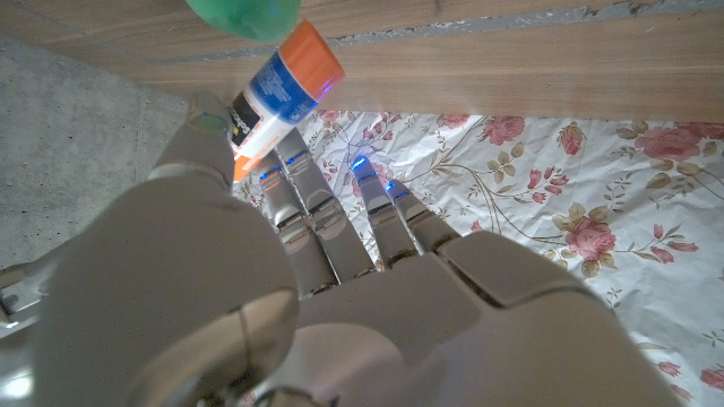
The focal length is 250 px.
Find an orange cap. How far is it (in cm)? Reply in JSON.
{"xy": [312, 63], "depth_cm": 10.5}
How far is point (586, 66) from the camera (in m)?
0.264
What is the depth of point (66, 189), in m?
0.547
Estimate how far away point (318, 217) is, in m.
0.124
